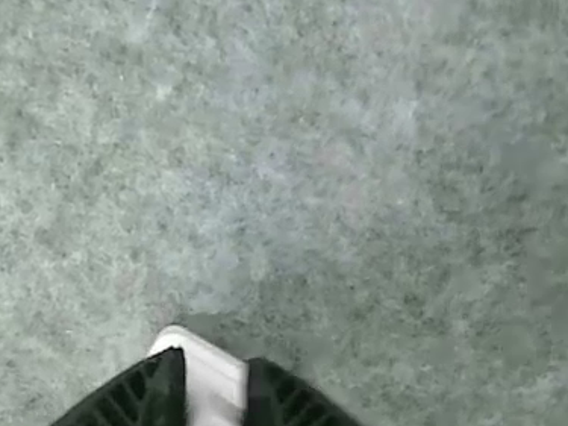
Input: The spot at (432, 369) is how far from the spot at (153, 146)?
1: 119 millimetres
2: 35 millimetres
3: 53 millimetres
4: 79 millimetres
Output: 4: 79 millimetres
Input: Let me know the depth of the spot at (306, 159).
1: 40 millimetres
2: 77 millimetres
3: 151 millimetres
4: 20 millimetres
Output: 3: 151 millimetres
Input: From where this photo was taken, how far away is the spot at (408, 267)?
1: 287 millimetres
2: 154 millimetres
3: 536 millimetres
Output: 2: 154 millimetres
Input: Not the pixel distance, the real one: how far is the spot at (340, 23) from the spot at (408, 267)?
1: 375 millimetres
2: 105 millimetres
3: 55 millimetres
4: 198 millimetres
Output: 3: 55 millimetres
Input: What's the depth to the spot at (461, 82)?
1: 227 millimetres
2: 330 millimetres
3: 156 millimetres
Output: 3: 156 millimetres
